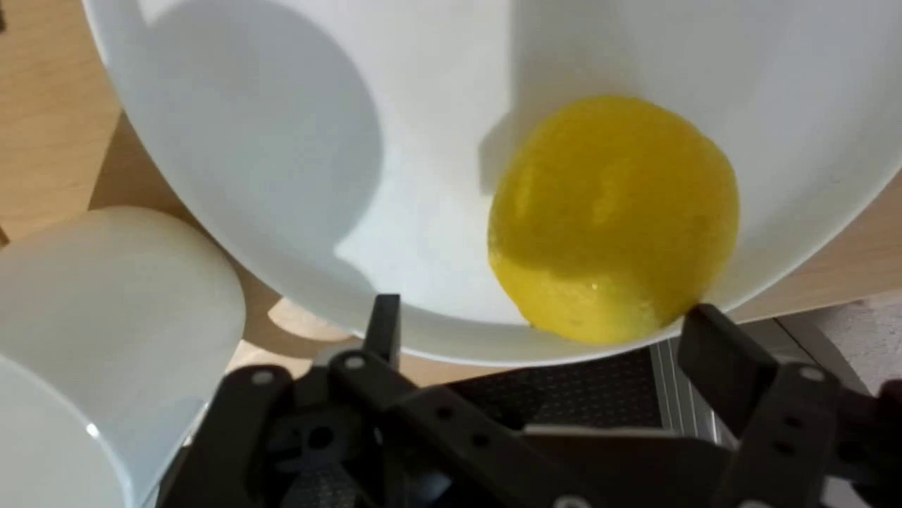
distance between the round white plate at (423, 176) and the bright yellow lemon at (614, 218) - 7.4 cm
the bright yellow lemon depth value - 14.2 cm
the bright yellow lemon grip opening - 6.9 cm
